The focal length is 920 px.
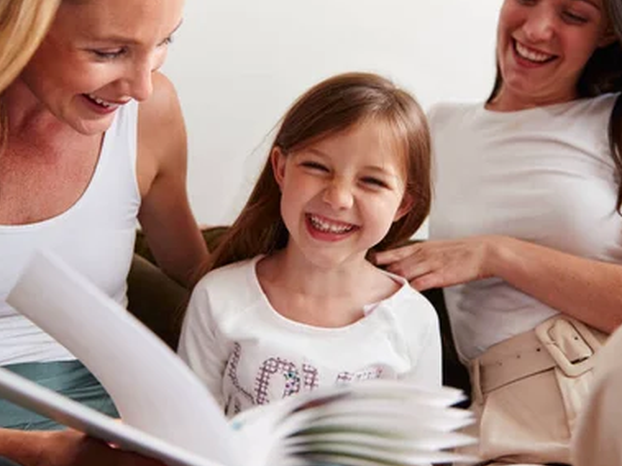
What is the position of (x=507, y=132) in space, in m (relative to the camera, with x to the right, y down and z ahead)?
(0.28, -0.15, 1.32)

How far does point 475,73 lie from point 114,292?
96 centimetres

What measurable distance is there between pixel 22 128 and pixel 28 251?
0.49ft

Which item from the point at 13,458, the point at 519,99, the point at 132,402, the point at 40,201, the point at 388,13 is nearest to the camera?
the point at 132,402

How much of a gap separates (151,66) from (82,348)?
1.24ft

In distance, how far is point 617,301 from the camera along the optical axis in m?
1.15

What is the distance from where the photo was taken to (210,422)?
626mm

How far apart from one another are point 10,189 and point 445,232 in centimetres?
60

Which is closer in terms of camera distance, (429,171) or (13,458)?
(13,458)

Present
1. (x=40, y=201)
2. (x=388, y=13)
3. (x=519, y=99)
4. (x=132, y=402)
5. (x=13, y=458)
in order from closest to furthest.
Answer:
(x=132, y=402) → (x=13, y=458) → (x=40, y=201) → (x=519, y=99) → (x=388, y=13)

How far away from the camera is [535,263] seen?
1168 mm

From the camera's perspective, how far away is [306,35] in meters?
1.75

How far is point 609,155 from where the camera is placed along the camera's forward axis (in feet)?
4.14

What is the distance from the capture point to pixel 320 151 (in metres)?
1.14

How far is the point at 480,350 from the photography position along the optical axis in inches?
50.3

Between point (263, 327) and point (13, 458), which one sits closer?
point (13, 458)

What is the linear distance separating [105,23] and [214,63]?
0.84 metres

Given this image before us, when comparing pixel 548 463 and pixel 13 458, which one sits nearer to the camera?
pixel 13 458

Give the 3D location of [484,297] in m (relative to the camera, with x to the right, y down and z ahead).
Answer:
(0.24, 0.09, 1.27)

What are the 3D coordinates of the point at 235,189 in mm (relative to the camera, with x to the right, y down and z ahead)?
(-142, -82, 1729)

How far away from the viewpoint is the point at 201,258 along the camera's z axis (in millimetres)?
1325

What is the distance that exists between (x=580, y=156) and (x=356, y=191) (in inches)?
13.8

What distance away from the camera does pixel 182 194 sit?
1.27m
